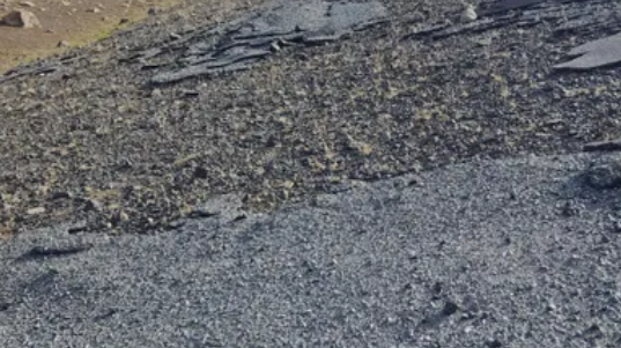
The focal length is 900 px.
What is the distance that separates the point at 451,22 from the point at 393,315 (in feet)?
22.3

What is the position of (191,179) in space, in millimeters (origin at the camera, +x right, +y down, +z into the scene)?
(-984, 46, 7653)

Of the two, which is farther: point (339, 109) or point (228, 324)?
point (339, 109)

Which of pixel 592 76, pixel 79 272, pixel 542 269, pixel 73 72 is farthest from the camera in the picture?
pixel 73 72

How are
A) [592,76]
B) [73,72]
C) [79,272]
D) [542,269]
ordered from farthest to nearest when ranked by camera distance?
[73,72], [592,76], [79,272], [542,269]

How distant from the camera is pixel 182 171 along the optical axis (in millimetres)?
7897

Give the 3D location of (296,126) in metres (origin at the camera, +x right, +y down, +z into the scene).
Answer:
(-0.12, -0.45, 8.51)

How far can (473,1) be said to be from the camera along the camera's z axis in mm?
11666

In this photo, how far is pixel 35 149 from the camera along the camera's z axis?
31.2 feet

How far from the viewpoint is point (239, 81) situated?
1070 cm

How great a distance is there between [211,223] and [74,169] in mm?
2384

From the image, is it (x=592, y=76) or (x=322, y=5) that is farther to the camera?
(x=322, y=5)

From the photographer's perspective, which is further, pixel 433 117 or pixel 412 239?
pixel 433 117

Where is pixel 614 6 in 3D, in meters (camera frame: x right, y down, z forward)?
(3.36, -1.85, 9.65)

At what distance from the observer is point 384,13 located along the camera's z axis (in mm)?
12689

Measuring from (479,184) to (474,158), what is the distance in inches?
21.9

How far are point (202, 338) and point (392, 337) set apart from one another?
111 centimetres

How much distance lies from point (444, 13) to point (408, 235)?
250 inches

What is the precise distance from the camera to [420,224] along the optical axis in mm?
5879

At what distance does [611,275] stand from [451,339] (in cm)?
97

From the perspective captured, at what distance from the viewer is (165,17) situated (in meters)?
17.8

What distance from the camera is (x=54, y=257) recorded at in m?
6.71

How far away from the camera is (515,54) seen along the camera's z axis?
900 centimetres
